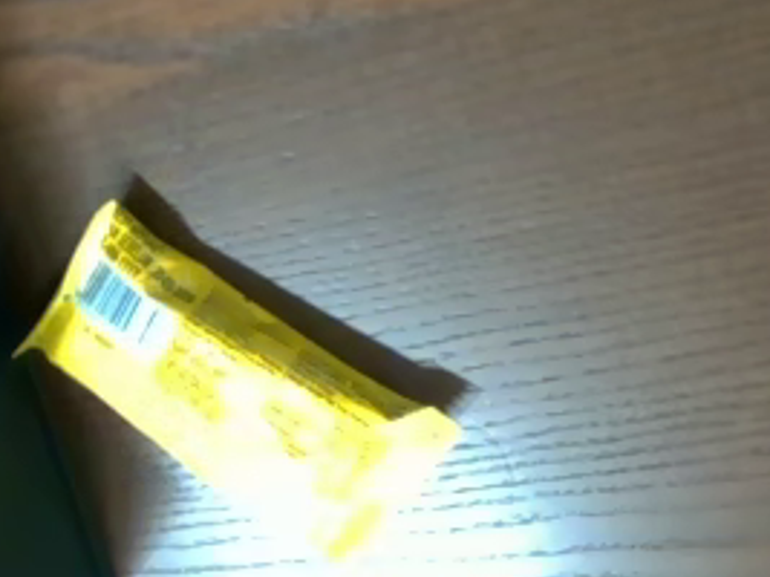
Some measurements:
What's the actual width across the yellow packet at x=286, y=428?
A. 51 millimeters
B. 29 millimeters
A
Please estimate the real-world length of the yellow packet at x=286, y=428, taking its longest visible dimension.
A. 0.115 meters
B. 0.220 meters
A
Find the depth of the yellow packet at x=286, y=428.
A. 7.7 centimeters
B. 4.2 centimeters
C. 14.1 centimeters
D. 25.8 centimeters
D
